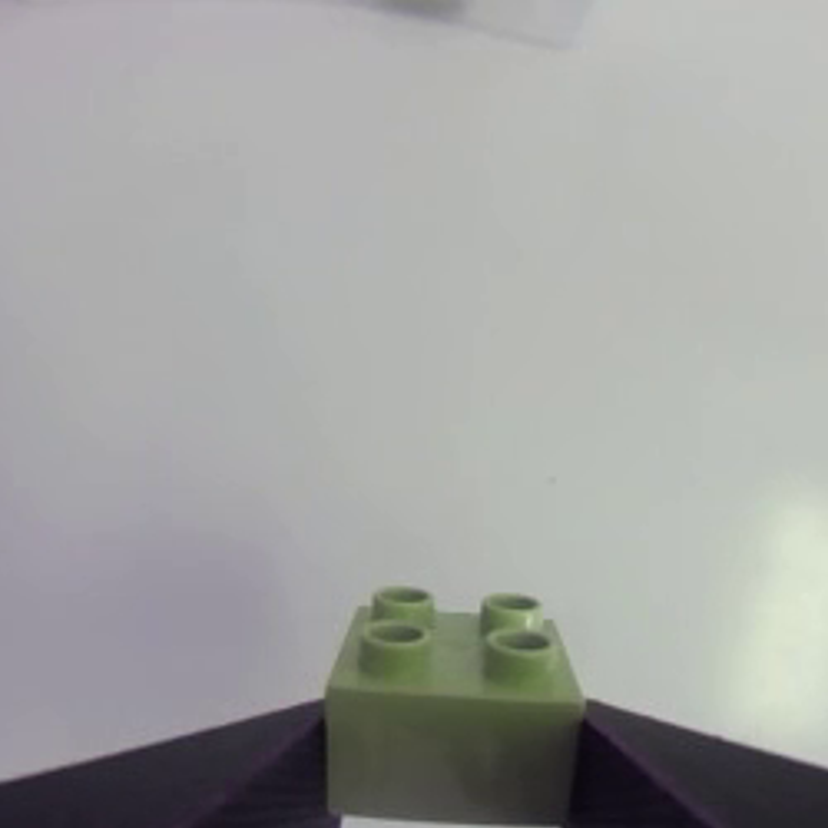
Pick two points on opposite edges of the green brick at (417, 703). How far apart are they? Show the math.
Actual size ≈ 3.1 cm
Edges: (325, 698), (580, 714)
Size in pixels = √((580 − 325)² + (714 − 698)²) = 256 px
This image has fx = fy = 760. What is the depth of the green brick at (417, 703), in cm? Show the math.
Depth = focal length × actual size ÷ size in pixels = 760 × 3.1 ÷ 256 = 9.2 cm
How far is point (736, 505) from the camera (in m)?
0.210
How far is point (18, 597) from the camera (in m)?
0.201
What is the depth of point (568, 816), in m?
0.092
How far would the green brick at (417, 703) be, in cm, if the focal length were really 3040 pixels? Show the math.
Depth = focal length × actual size ÷ size in pixels = 3040 × 3.1 ÷ 256 = 36.8 cm
